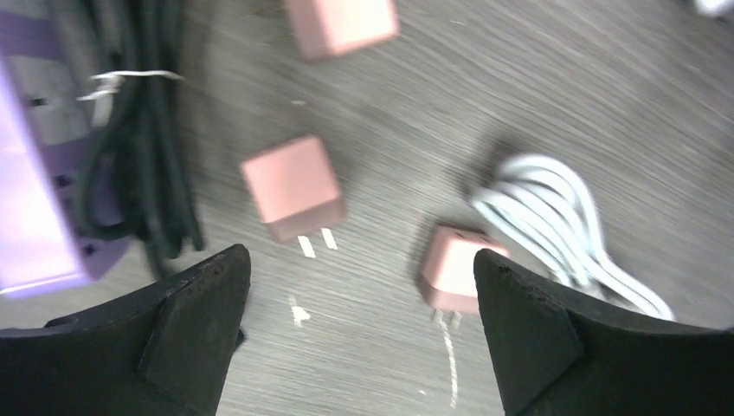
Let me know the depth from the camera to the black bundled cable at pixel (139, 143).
15.7 cm
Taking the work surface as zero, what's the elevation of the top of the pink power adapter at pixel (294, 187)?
2.9 cm
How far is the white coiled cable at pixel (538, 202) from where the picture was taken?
19.7 cm
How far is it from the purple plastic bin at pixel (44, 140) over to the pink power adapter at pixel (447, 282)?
19.6 cm
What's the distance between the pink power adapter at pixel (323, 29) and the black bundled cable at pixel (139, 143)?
9.3 cm
